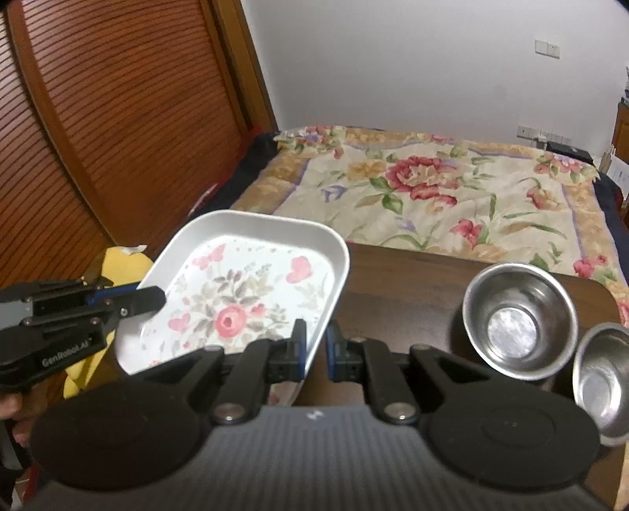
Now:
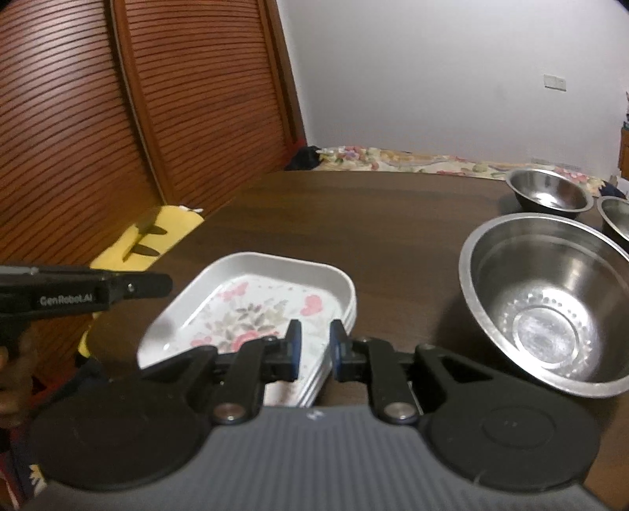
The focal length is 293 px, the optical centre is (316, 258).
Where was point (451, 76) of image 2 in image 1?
[429, 39]
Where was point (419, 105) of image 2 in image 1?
[393, 69]
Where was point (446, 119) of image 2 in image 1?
[423, 84]
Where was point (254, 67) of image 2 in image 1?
[195, 56]
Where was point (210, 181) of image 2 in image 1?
[157, 199]
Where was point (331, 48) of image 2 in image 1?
[294, 12]
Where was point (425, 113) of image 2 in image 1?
[400, 77]
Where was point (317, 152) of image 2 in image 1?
[275, 140]
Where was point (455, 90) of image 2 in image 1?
[434, 53]
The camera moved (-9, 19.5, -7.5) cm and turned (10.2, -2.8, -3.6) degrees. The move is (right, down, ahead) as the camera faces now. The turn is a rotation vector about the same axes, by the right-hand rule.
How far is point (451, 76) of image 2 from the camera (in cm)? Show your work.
Same point in image 1: (429, 39)
Lens distortion: too large to triangulate
Depth by eye ~ 148.8 cm
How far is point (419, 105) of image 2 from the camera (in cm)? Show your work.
Same point in image 1: (393, 69)
Lens distortion: too large to triangulate
Depth by eye ~ 172.0 cm
